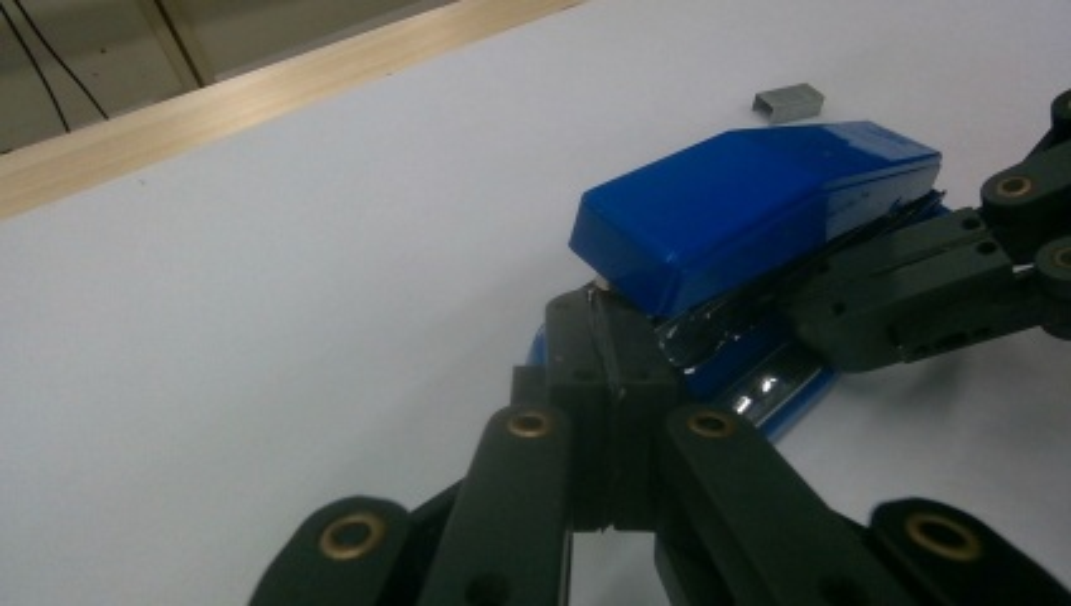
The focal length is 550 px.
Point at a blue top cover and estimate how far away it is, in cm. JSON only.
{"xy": [708, 218], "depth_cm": 9.0}
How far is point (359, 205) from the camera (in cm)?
19.2
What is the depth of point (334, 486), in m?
0.12
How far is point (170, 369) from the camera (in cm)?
14.8
